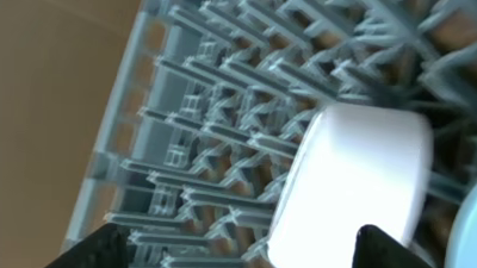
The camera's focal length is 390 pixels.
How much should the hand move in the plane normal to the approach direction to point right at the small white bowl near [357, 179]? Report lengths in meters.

You'd move 0.057 m to the right and 0.035 m down.

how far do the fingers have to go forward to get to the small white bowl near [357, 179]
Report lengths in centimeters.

Approximately 7.6 cm.

